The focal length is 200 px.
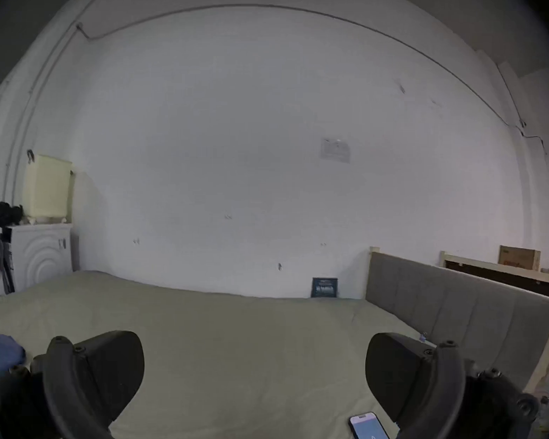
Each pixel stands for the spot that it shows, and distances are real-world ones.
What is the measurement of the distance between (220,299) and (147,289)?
17.75 inches

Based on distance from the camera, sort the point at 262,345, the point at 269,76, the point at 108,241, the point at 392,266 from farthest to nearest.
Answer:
the point at 269,76
the point at 108,241
the point at 392,266
the point at 262,345

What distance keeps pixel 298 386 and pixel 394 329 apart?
51.7cm

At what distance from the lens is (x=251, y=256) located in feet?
3.928

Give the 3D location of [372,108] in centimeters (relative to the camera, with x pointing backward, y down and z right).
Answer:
(-132.9, -89.0, 78.4)

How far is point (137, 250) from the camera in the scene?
1.116 metres

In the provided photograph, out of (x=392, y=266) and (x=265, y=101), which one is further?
(x=265, y=101)

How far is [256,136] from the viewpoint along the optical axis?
48.21 inches

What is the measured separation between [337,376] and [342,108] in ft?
5.147

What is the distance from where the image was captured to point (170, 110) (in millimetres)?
1158

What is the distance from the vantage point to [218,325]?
2.331 ft

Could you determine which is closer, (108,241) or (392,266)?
(392,266)

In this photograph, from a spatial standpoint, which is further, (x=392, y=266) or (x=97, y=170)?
(x=97, y=170)

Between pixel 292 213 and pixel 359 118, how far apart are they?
0.906 m

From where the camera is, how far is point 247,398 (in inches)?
13.76

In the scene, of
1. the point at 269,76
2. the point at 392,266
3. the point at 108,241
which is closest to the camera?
the point at 392,266

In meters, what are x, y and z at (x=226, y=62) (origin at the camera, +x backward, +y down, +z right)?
(-1.204, -1.217, -0.334)

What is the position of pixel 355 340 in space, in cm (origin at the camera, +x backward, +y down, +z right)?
(-64.1, 46.0, 32.5)

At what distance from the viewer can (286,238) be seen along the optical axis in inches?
48.28

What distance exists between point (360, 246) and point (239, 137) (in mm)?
1070

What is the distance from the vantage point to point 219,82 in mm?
1198

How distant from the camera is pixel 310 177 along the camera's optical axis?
1257 mm

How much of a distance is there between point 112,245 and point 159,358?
108.2 centimetres
